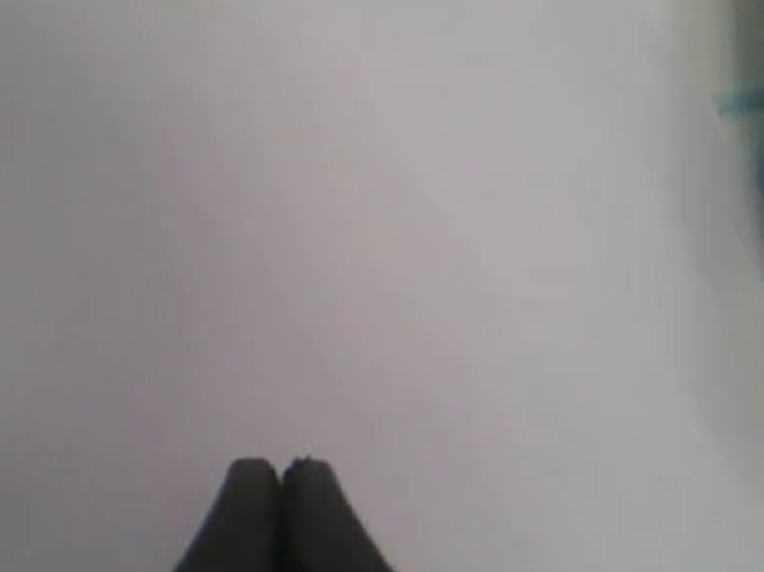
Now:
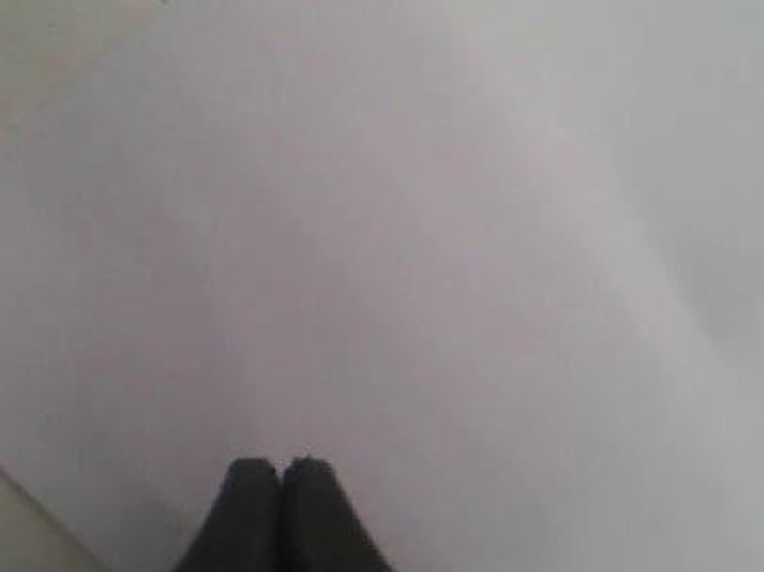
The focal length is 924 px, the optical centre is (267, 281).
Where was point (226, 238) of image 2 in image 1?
[19, 215]
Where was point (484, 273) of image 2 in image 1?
[251, 252]
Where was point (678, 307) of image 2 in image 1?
[424, 285]
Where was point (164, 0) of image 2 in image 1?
out of view
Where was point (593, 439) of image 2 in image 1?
[349, 392]
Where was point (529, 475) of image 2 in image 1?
[291, 419]
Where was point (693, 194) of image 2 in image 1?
[437, 193]
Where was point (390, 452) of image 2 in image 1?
[166, 397]
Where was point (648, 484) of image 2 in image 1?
[399, 431]
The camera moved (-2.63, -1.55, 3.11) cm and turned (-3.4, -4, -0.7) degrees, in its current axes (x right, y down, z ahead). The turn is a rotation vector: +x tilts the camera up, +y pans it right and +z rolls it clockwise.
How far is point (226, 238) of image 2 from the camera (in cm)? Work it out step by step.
Match in image 1: (19, 215)
Lens distortion: small
Corrected for the turn = (19, 215) rotated by (3.4, 4, 0.7) degrees = (87, 158)
Parallax in x = 87 - 226 = -139 px
Pixels from centre = 87 - 267 = -180 px
Depth = (focal length · move right - pixels from centre · move ahead) / parallax = (924 · (-2.63) - (-180) · 3.11) / (-139) = (-2430.12 - (-559.8)) / (-139) = -1870.32 / (-139) = 13.5 cm
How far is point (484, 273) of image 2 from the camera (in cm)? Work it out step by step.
Match in image 1: (251, 252)
Lens distortion: small
Corrected for the turn = (251, 252) rotated by (3.4, 4, 0.7) degrees = (316, 197)
Parallax in x = 316 - 484 = -168 px
Pixels from centre = 316 - 267 = 49 px
Depth = (focal length · move right - pixels from centre · move ahead) / parallax = (924 · (-2.63) - 49 · 3.11) / (-168) = (-2430.12 - 152.39) / (-168) = -2582.51 / (-168) = 15.4 cm
